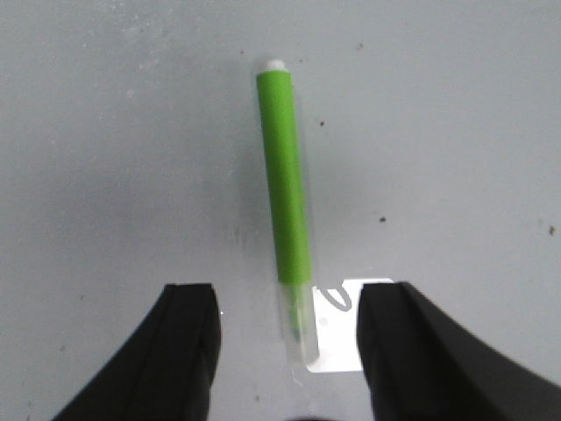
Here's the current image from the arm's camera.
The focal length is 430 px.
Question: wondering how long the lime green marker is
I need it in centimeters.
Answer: about 13.8 centimeters

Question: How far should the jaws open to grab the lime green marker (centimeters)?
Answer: about 1.7 centimeters

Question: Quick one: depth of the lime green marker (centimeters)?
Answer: about 20.2 centimeters

